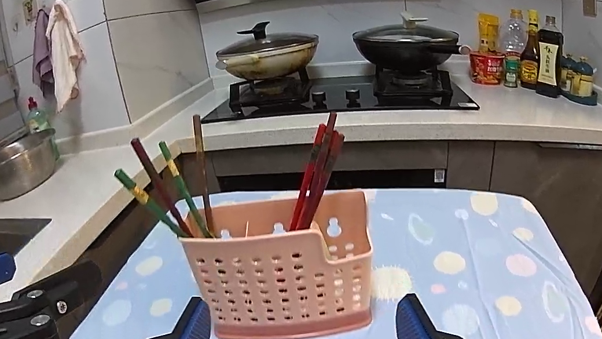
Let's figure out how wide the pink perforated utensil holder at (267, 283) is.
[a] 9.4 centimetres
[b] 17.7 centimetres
[b]

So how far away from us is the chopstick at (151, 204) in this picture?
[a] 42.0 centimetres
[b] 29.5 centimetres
[b]

